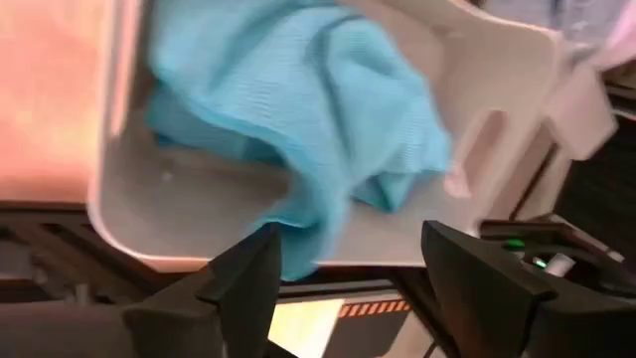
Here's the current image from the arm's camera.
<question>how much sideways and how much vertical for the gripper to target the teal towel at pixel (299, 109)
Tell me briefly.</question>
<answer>Shift it 19 mm left and 38 mm up.</answer>
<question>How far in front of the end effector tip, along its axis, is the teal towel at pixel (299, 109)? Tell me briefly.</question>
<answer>About 40 mm, forward only.</answer>
